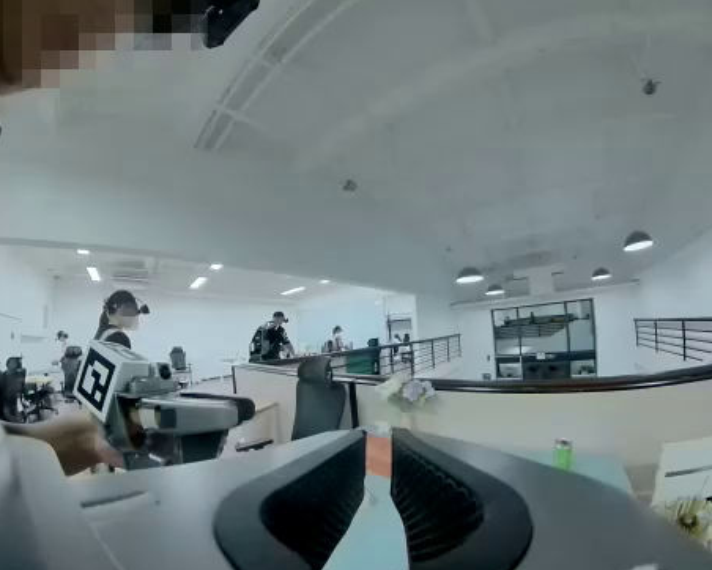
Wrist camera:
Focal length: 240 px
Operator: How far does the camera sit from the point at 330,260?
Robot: 3.55 meters.
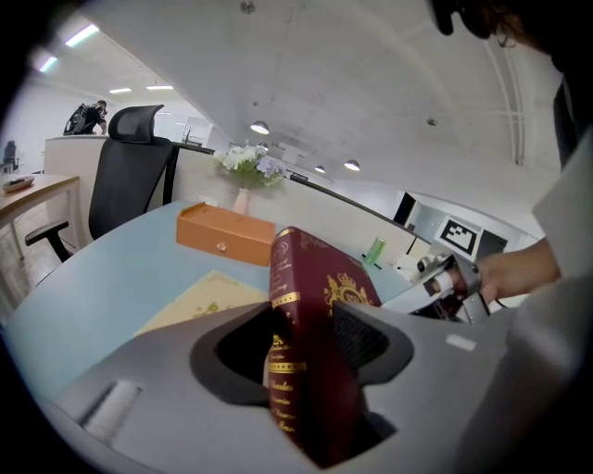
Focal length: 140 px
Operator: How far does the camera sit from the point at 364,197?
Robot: 5.35 meters.
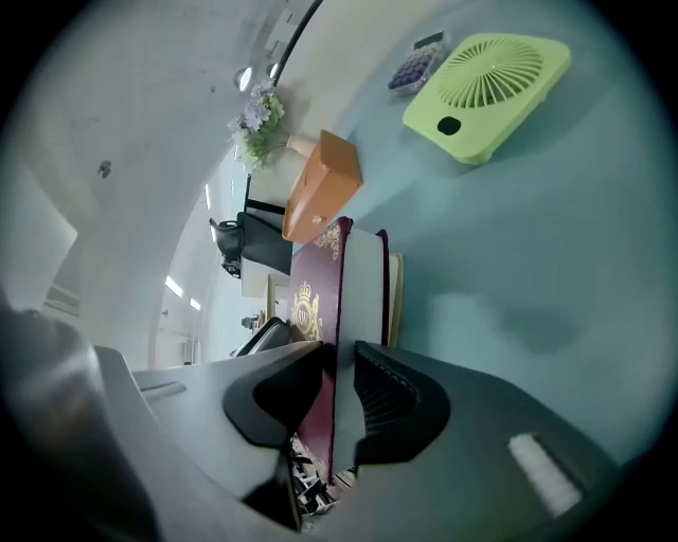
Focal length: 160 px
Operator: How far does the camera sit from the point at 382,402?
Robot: 0.07 meters.
